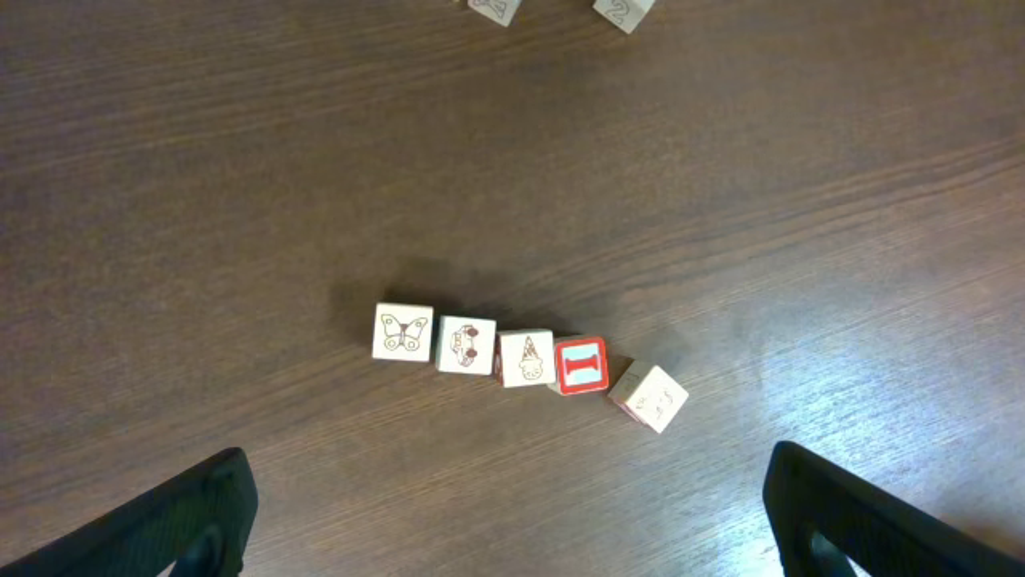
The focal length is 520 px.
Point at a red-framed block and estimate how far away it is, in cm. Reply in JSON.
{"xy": [583, 367], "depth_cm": 30.0}
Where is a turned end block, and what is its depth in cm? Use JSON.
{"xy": [651, 398], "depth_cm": 30.8}
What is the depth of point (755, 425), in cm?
35.4
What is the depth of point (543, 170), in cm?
33.0
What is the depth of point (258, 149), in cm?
29.7
